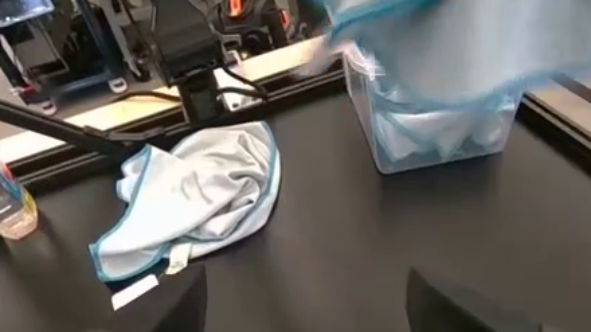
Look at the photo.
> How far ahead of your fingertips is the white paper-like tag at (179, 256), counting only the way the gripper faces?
32.1 centimeters
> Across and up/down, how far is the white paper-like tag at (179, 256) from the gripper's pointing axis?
Left: 10.6 centimeters, then down: 15.7 centimeters
